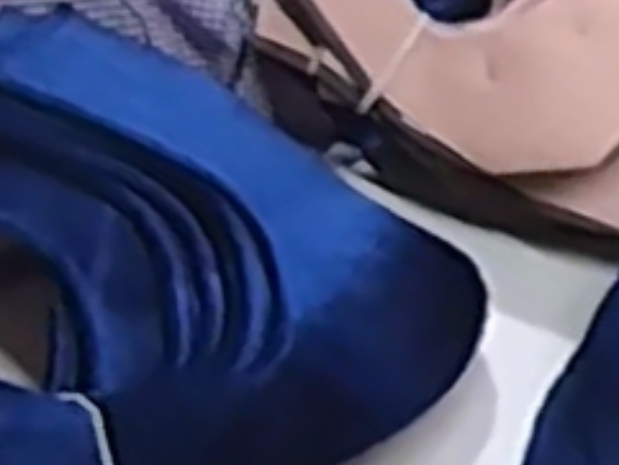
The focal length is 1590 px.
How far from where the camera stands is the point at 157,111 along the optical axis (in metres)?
0.658

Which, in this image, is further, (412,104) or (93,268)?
(412,104)

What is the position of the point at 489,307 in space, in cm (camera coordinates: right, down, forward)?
(7.2, 3.0, 64.6)

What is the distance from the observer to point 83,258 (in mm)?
626

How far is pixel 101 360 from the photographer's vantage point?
2.016 feet

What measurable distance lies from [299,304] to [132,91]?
113mm

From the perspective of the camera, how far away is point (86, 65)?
0.649 meters

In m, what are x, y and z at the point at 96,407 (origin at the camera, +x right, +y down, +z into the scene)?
(-0.078, 0.064, 0.583)

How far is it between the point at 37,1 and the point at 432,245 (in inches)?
7.66

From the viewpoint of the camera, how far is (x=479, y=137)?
69.1cm

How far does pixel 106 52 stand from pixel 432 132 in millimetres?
146

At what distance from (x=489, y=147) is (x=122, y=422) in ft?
0.674

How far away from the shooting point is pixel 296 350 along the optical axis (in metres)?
0.622

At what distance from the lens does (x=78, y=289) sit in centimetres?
62.2

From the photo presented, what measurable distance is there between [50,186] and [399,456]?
17.1cm

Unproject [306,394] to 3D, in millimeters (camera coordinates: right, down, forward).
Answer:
(-1, 62, 611)

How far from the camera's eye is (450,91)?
27.55 inches

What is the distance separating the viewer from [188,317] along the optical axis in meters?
0.633

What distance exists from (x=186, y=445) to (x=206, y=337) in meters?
0.054
